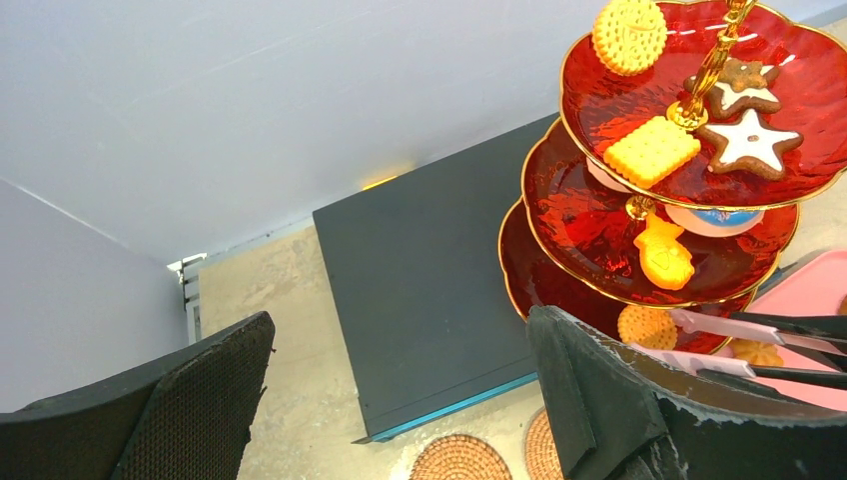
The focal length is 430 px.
### Rotating the image by a half turn, which half holds the orange pastry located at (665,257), right or left?
[A] left
[B] right
[A] left

### Taking x to grow rightward, would the offset dx = x_object - x_centre for the orange pastry be positive or negative?
[A] positive
[B] negative
[A] positive

